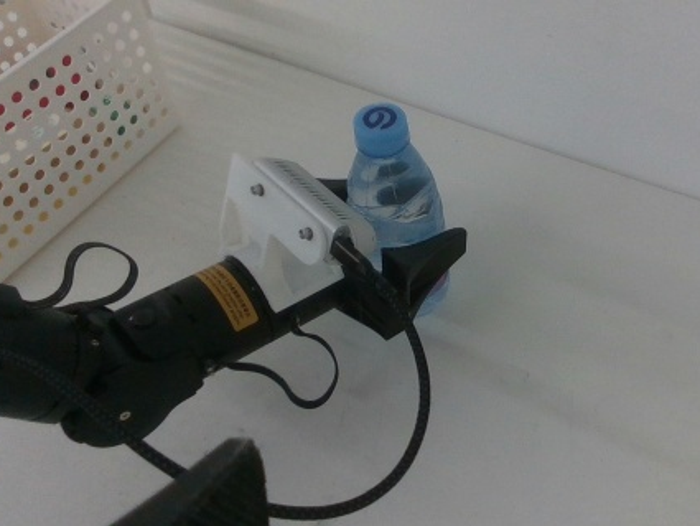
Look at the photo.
If we only count the gripper's forward direction, how far is the bottle located at 394,197 from the fingertips, in metres? -> 0.338 m
For alignment with the bottle located at 394,197, would you move the gripper left or right? -> Left
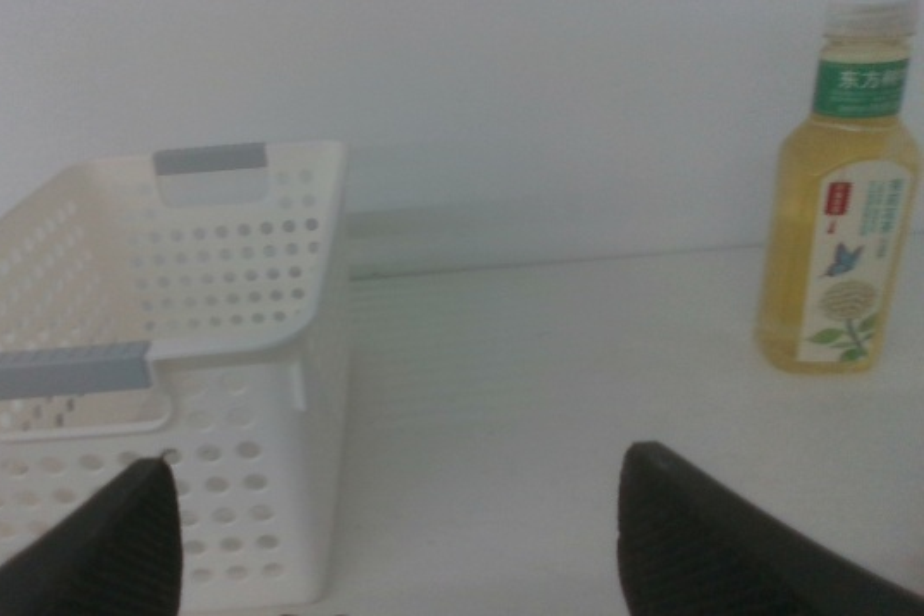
If we only count the gripper's forward direction, how far is the bottle located at 849,157 from the fingertips, in metres? -> 0.299 m
For alignment with the bottle located at 849,157, would you move the gripper left or right? -> Right
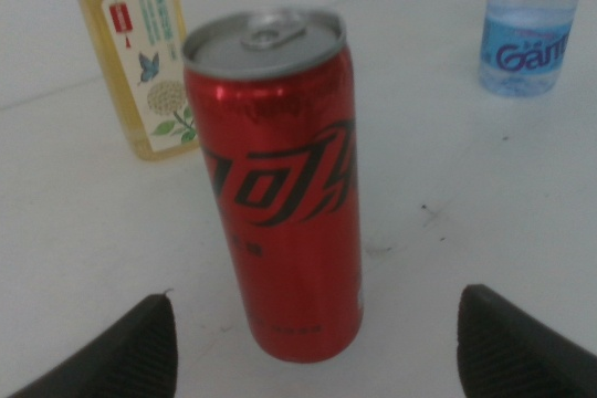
If we only count the gripper's forward direction, how far is the red soda can located at 269,72 from the fingertips, in metres? -> 0.050 m
For alignment with the red soda can located at 269,72, would you move the gripper left or right? -> Left
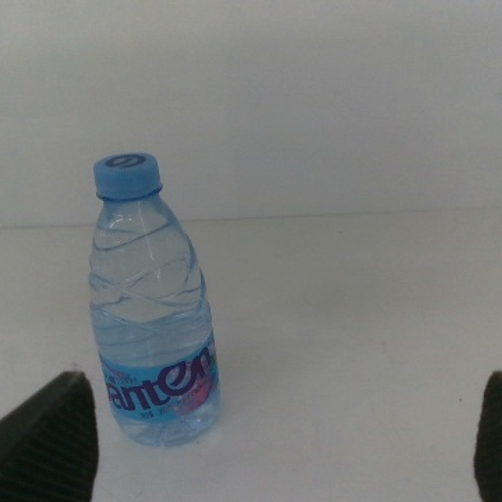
If we only count the gripper's forward direction, how far is the bottle located at 149,307 from the fingertips, in metres? -> 0.193 m
For alignment with the bottle located at 149,307, would you move the gripper left or right? -> Left
